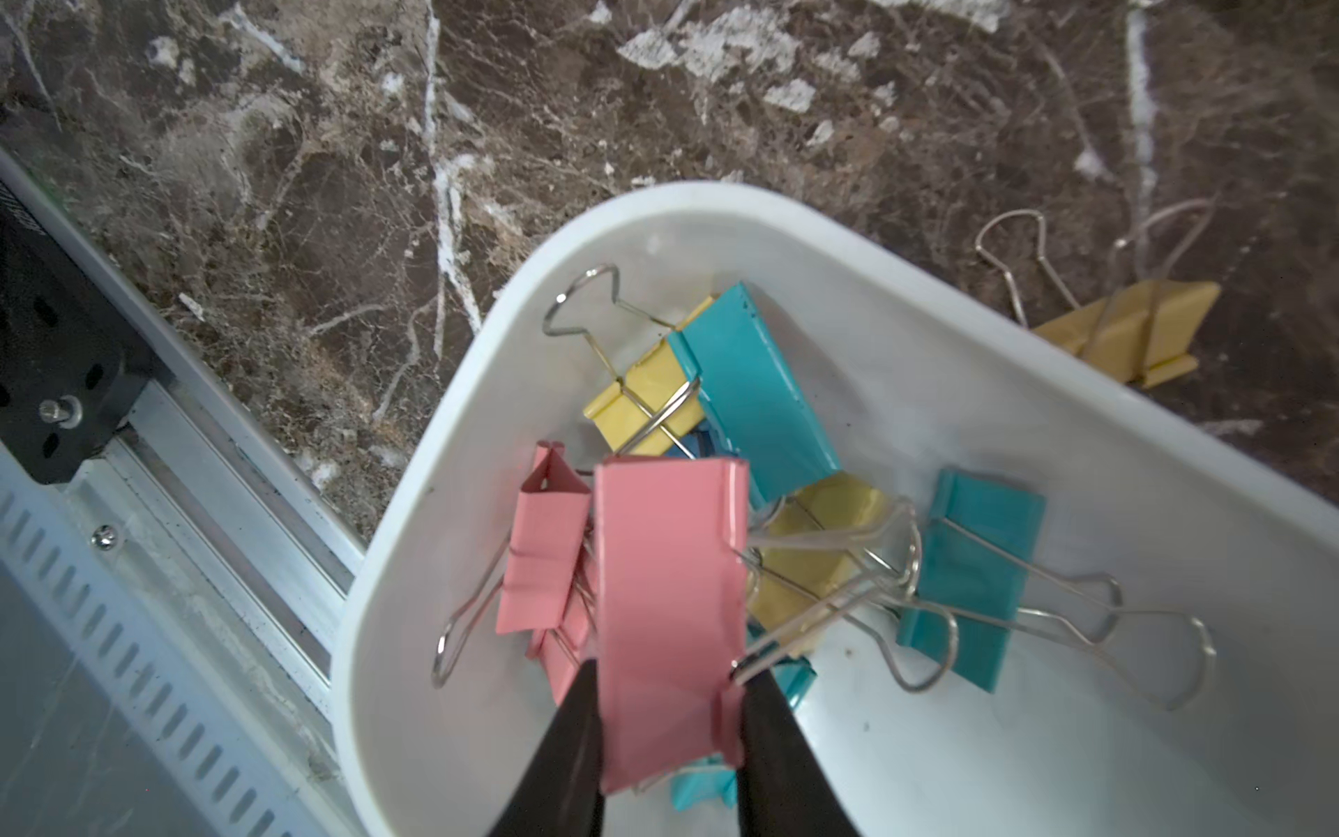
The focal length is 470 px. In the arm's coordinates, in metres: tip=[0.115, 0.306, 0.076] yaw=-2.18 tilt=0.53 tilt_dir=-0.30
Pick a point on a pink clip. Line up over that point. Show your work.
Pink clip: at (671, 672)
Going straight down, the gripper lands at: (667, 687)
Error right in the picture: about 0.003 m
Error up in the picture: about 0.011 m
Picture right, in the arm's axes = (cos(yaw), sin(yaw)) = (cos(-2.18), sin(-2.18)) = (-0.572, -0.820)
Picture up, in the arm's axes = (-sin(yaw), cos(yaw)) = (0.820, -0.572)
Move = error right * picture right + error up * picture up = 0.003 * (-0.572, -0.820) + 0.011 * (0.820, -0.572) = (0.007, -0.009) m
New position = tip + move = (0.115, 0.306) + (0.007, -0.009) = (0.122, 0.297) m
Distance to move = sqrt(0.007^2 + (-0.009)^2) = 0.011 m
Lined up before moving (within 0.02 m)? 0.011 < 0.02, so yes
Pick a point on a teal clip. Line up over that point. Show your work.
Teal clip: at (760, 416)
Going straight down, the gripper lands at: (667, 687)
Error right in the picture: about 0.019 m
Error up in the picture: about 0.053 m
Picture right, in the arm's axes = (cos(yaw), sin(yaw)) = (cos(-2.18), sin(-2.18)) = (-0.572, -0.820)
Picture up, in the arm's axes = (-sin(yaw), cos(yaw)) = (0.820, -0.572)
Move = error right * picture right + error up * picture up = 0.019 * (-0.572, -0.820) + 0.053 * (0.820, -0.572) = (0.033, -0.046) m
New position = tip + move = (0.115, 0.306) + (0.033, -0.046) = (0.148, 0.260) m
Distance to move = sqrt(0.033^2 + (-0.046)^2) = 0.057 m
Lined up before moving (within 0.02 m)? 0.057 >= 0.02, so no
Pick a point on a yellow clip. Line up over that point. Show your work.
Yellow clip: at (653, 379)
Going straight down, the gripper lands at: (667, 687)
Error right in the picture: about -0.012 m
Error up in the picture: about 0.064 m
Picture right, in the arm's axes = (cos(yaw), sin(yaw)) = (cos(-2.18), sin(-2.18)) = (-0.572, -0.820)
Picture up, in the arm's axes = (-sin(yaw), cos(yaw)) = (0.820, -0.572)
Move = error right * picture right + error up * picture up = -0.012 * (-0.572, -0.820) + 0.064 * (0.820, -0.572) = (0.059, -0.027) m
New position = tip + move = (0.115, 0.306) + (0.059, -0.027) = (0.174, 0.279) m
Distance to move = sqrt(0.059^2 + (-0.027)^2) = 0.065 m
Lined up before moving (within 0.02 m)? 0.065 >= 0.02, so no
